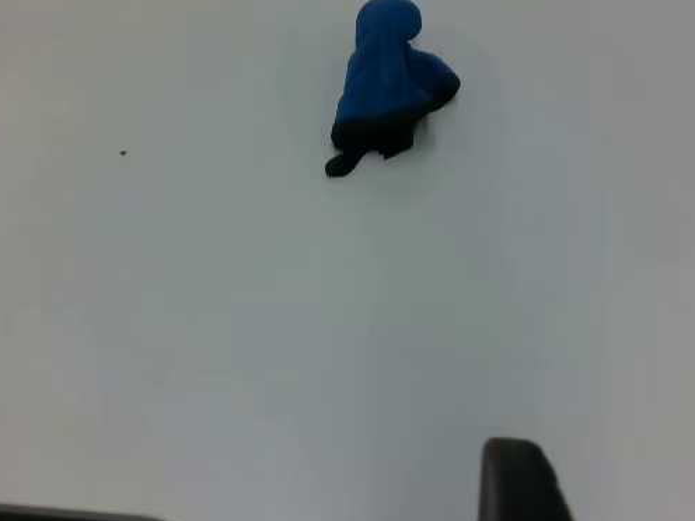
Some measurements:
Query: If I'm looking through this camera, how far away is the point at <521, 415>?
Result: 19.4 in
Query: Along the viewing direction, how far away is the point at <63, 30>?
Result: 25.1 in
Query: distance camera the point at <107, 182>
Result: 22.4 in
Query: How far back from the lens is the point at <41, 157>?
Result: 22.7 in
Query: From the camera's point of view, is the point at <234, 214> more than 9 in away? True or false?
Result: true
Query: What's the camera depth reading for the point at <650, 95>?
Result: 24.4 in
